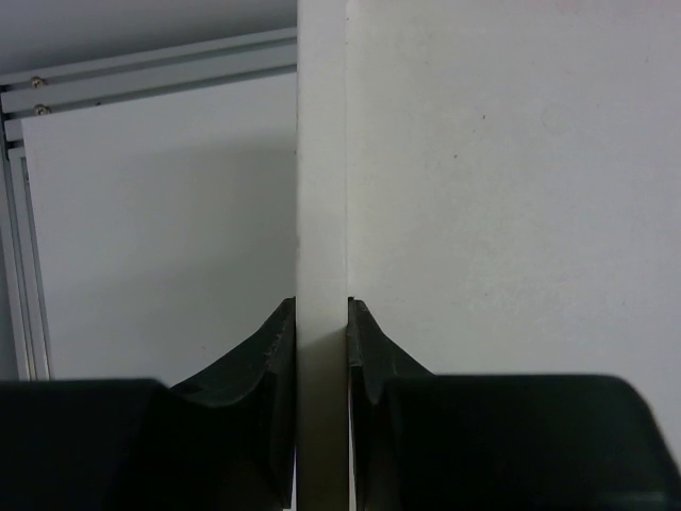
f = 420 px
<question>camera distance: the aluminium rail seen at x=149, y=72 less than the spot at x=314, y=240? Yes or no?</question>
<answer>no</answer>
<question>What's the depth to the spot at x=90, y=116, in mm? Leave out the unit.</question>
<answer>397</answer>
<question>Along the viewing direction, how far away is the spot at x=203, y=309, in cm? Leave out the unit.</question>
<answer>38.2</answer>
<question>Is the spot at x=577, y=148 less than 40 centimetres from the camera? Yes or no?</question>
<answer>yes</answer>
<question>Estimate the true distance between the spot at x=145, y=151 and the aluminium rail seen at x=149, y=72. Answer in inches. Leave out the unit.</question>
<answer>3.2</answer>
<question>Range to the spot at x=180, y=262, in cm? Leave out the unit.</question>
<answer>38.6</answer>
